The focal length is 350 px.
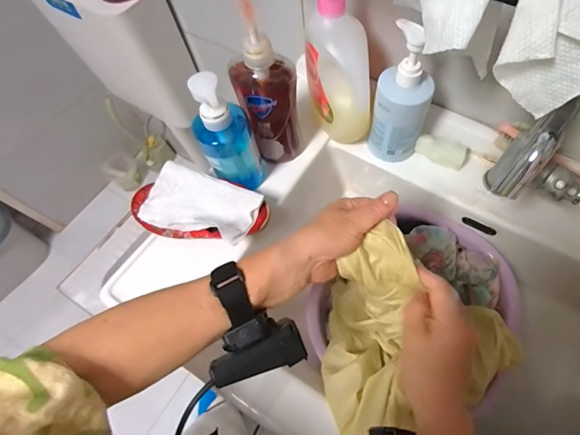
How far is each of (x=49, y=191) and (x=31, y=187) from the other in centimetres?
5.9

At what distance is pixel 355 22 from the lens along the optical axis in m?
0.407

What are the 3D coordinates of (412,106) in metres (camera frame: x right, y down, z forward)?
(0.159, -0.143, 0.425)

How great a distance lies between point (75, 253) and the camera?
147.0cm

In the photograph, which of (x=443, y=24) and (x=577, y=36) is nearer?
(x=577, y=36)

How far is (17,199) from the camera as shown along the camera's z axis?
4.712ft

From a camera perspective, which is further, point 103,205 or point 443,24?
point 103,205

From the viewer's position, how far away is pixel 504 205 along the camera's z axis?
491 millimetres

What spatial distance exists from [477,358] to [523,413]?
0.187 m

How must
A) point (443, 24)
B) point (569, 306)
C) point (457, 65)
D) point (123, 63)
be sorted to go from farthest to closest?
point (123, 63) > point (569, 306) > point (457, 65) > point (443, 24)

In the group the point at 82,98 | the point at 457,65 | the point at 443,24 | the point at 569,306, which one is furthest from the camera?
the point at 82,98

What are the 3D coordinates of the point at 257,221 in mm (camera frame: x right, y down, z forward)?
(-42, 3, 482)

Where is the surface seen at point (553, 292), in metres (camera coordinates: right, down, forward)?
(0.433, 0.124, 0.542)

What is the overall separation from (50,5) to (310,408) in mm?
872

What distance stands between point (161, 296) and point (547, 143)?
369 mm

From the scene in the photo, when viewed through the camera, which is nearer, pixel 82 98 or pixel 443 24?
pixel 443 24

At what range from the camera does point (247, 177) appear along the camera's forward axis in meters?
0.520

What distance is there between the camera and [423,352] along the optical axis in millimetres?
295

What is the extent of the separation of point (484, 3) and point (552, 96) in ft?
0.335

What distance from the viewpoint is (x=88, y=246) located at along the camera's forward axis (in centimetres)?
147.9

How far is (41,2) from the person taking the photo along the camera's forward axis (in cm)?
72.0

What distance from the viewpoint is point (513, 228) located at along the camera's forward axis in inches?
18.45

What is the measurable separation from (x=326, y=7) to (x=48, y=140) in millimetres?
1359
